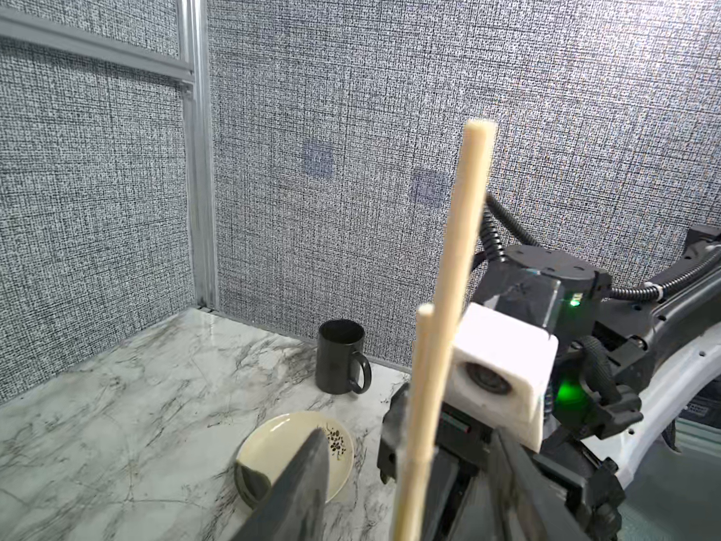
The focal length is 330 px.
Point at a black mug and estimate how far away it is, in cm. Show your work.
Pixel: (341, 357)
Endpoints: (316, 357), (364, 357)
Apparent span = 364 - 316 = 48 px
Physical span ~ 8.2 cm
Distance from the camera = focal length * physical span / apparent span = 330 * 8.2 / 48 = 56.4 cm
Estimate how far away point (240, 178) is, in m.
0.708
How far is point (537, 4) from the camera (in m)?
0.512
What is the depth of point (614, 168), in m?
0.546
